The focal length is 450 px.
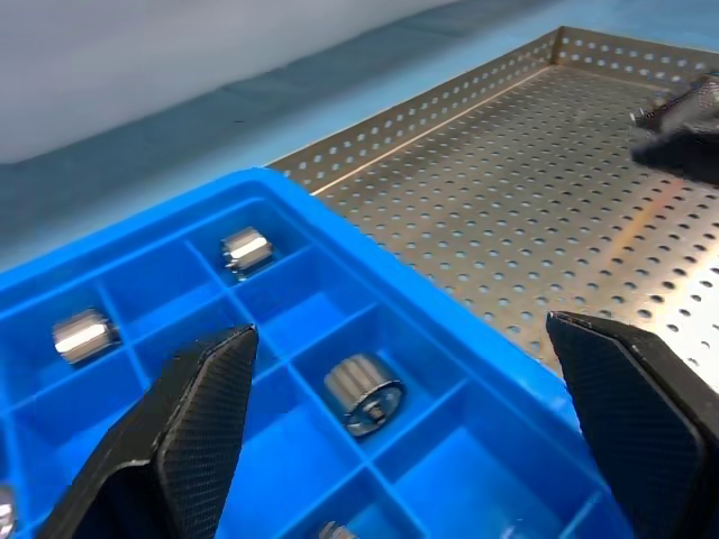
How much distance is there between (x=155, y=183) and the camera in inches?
15.08

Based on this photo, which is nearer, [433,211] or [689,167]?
[689,167]

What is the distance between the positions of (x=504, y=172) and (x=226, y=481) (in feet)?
1.045

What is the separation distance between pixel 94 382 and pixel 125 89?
37.8cm

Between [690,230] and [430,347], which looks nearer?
[430,347]

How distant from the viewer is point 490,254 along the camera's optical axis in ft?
0.930

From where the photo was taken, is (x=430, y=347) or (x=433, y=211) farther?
(x=433, y=211)

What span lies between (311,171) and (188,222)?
0.405ft

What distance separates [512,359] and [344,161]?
0.244 m

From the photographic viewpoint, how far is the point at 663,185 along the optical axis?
0.320 m

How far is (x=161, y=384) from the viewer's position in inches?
2.85

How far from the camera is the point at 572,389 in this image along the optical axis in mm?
94

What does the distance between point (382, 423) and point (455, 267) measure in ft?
0.377

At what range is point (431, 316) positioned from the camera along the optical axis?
179 millimetres

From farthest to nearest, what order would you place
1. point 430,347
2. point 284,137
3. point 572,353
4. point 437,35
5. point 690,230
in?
point 437,35, point 284,137, point 690,230, point 430,347, point 572,353

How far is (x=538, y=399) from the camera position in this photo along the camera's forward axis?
0.151 m

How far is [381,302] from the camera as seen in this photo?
20.6 centimetres

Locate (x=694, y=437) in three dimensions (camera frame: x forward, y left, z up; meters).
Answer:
(0.060, -0.046, -0.022)

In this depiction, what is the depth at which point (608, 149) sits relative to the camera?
35.7 centimetres

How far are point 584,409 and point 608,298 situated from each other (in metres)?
0.187

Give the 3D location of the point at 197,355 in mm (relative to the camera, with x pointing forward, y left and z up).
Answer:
(80, 29, -15)

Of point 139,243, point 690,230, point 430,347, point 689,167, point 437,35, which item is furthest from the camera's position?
point 437,35

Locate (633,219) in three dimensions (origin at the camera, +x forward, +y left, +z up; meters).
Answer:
(0.296, -0.185, 0.037)
